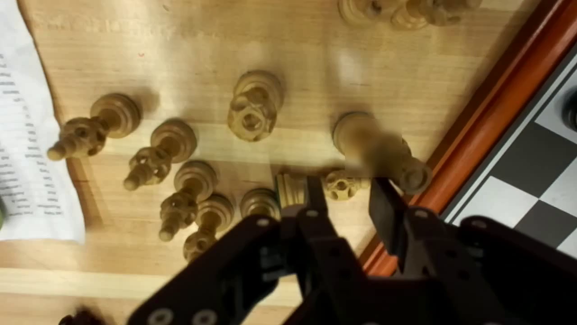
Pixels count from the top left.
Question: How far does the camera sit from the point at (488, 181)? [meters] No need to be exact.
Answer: 0.21m

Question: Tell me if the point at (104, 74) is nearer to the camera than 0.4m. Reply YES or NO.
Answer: YES

